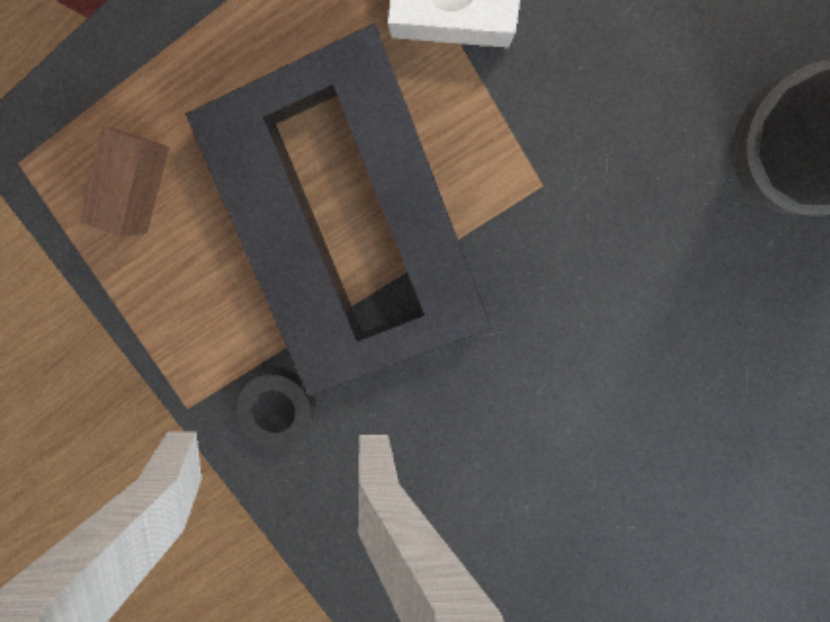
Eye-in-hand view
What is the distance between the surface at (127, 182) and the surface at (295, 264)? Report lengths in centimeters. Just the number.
11.9
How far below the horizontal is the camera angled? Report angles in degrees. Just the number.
81
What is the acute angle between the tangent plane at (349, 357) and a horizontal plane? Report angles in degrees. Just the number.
0
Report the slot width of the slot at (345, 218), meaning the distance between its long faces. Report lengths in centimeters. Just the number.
4.8
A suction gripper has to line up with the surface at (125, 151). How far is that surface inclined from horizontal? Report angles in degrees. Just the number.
0
